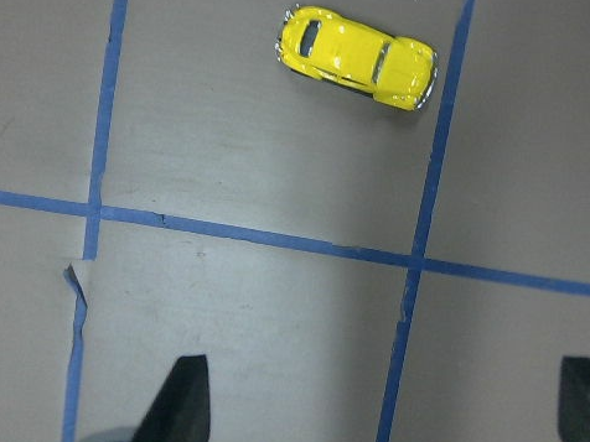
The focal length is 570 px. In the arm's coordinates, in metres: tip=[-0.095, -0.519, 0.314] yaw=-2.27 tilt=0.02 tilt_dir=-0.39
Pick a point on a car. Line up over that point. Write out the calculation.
Car: pixel (327, 47)
Going straight down, the gripper lands at: (356, 197)
Error right in the picture ≈ -0.019 m
Error up in the picture ≈ 0.121 m
Picture right, in the arm's axes = (cos(yaw), sin(yaw)) = (cos(-2.27), sin(-2.27)) = (-0.644, -0.765)
Picture up, in the arm's axes = (-sin(yaw), cos(yaw)) = (0.765, -0.644)
Move = error right × picture right + error up × picture up = -0.019 × (-0.644, -0.765) + 0.121 × (0.765, -0.644) = (0.105, -0.063) m
New position = tip + move = (-0.095, -0.519) + (0.105, -0.063) = (0.010, -0.582) m
Length of the move = √(0.105² + (-0.063)²) = 0.122 m
Lined up already (within 0.02 m)? 0.122 ≥ 0.02, so no
